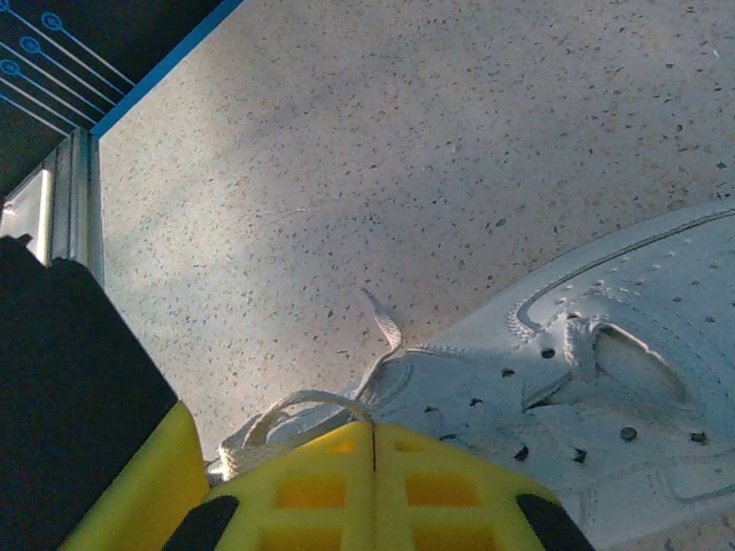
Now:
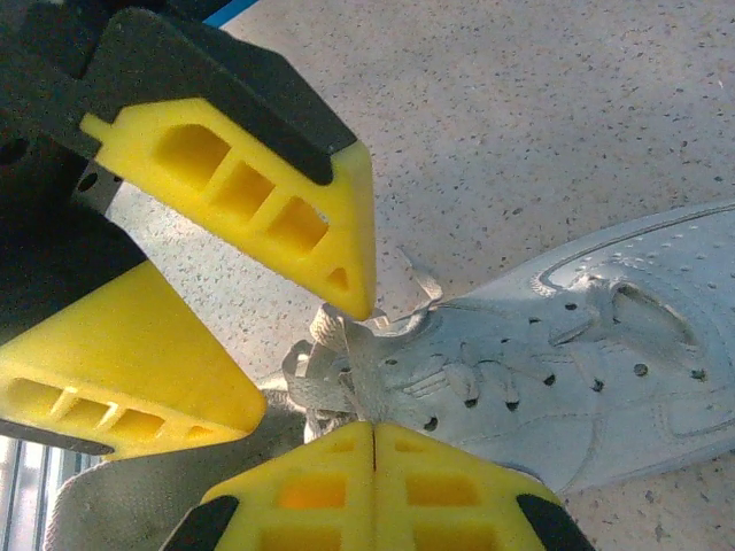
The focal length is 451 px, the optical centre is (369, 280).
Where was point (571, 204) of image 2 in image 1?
[558, 210]
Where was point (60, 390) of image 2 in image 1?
out of view
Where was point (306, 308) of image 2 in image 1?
[292, 346]
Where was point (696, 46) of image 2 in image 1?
[684, 12]
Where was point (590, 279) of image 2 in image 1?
[569, 318]
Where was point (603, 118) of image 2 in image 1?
[586, 108]
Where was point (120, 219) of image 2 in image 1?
[111, 265]
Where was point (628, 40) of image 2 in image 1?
[608, 14]
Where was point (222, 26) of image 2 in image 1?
[190, 52]
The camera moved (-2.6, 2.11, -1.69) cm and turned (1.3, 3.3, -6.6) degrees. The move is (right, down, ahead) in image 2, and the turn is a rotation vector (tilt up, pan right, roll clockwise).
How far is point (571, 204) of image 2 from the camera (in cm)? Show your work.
In image 1: (558, 210)
Lens distortion: small
With the camera's turn undone = (558, 210) rotated by (-1.3, -3.3, 6.6) degrees = (534, 242)
Disparity in y = 242 - 204 = 38 px
Pixels from centre = 242 - 280 = -38 px
Depth = (focal length * move down - pixels from centre * move ahead) / disparity = (451 * 2.11 - (-38) * (-1.69)) / 38 = (951.61 - 64.22) / 38 = 887.39 / 38 = 23.4 cm
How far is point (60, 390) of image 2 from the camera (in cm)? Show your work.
In image 1: out of view, so can't triangulate
Estimated depth ~ 10.6 cm
